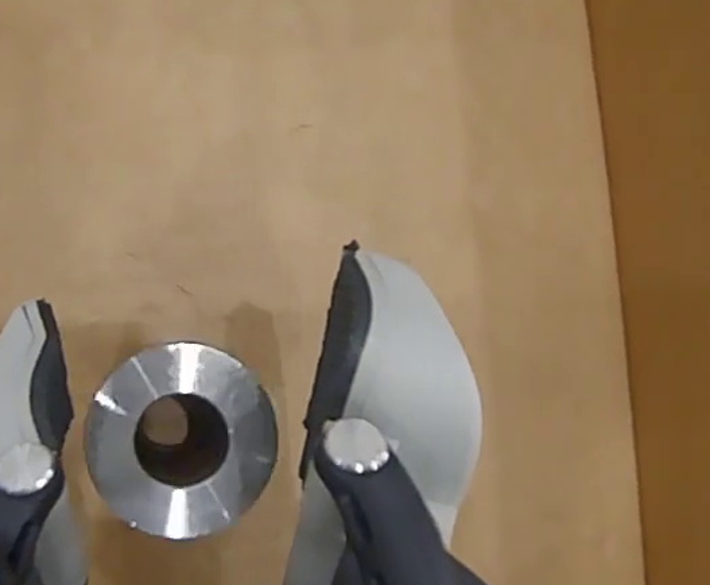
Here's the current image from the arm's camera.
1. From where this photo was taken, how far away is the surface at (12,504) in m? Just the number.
0.075
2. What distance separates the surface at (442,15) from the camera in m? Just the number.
0.196
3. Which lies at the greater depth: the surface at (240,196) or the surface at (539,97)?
surface at (539,97)
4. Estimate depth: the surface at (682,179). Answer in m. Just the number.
0.185
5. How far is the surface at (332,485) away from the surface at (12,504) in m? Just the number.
0.042
